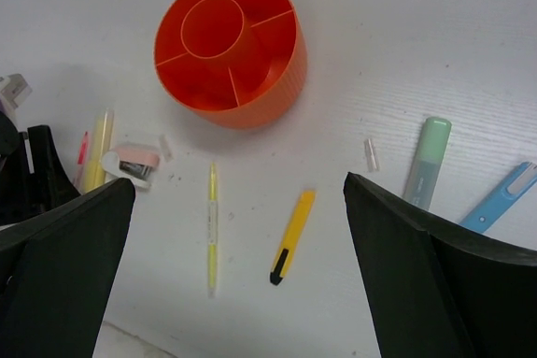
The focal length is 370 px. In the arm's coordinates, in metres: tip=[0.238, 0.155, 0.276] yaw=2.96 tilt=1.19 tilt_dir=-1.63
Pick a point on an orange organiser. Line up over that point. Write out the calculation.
Orange organiser: pixel (232, 59)
Where the gripper would land: (319, 223)
Gap right in the picture ≈ -0.055 m
Gap up in the picture ≈ 0.139 m
Picture right, in the arm's axes = (cos(yaw), sin(yaw)) = (cos(2.96), sin(2.96)) = (-0.984, 0.181)
Picture up, in the arm's axes = (-sin(yaw), cos(yaw)) = (-0.181, -0.984)
Move = gap right × picture right + gap up × picture up = -0.055 × (-0.984, 0.181) + 0.139 × (-0.181, -0.984) = (0.029, -0.147) m
Goal = tip + move = (0.238, 0.155) + (0.029, -0.147) = (0.267, 0.008) m
Distance to move = √(0.029² + (-0.147)²) = 0.150 m
Lined up before the move (within 0.02 m)? 0.150 ≥ 0.02, so no
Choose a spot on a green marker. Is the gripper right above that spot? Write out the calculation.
Green marker: pixel (424, 171)
Where the gripper would land: (319, 223)
Gap right in the picture ≈ 0.106 m
Gap up in the picture ≈ 0.045 m
Picture right, in the arm's axes = (cos(yaw), sin(yaw)) = (cos(2.96), sin(2.96)) = (-0.984, 0.181)
Picture up, in the arm's axes = (-sin(yaw), cos(yaw)) = (-0.181, -0.984)
Move = gap right × picture right + gap up × picture up = 0.106 × (-0.984, 0.181) + 0.045 × (-0.181, -0.984) = (-0.112, -0.025) m
Goal = tip + move = (0.238, 0.155) + (-0.112, -0.025) = (0.126, 0.130) m
Distance to move = √((-0.112)² + (-0.025)²) = 0.115 m
Lined up (within 0.02 m)? 0.115 ≥ 0.02, so no
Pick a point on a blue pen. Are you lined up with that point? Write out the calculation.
Blue pen: pixel (526, 175)
Where the gripper would land: (319, 223)
Gap right in the picture ≈ 0.191 m
Gap up in the picture ≈ 0.036 m
Picture right, in the arm's axes = (cos(yaw), sin(yaw)) = (cos(2.96), sin(2.96)) = (-0.984, 0.181)
Picture up, in the arm's axes = (-sin(yaw), cos(yaw)) = (-0.181, -0.984)
Move = gap right × picture right + gap up × picture up = 0.191 × (-0.984, 0.181) + 0.036 × (-0.181, -0.984) = (-0.194, -0.001) m
Goal = tip + move = (0.238, 0.155) + (-0.194, -0.001) = (0.044, 0.154) m
Distance to move = √((-0.194)² + (-0.001)²) = 0.194 m
Lined up (within 0.02 m)? 0.194 ≥ 0.02, so no
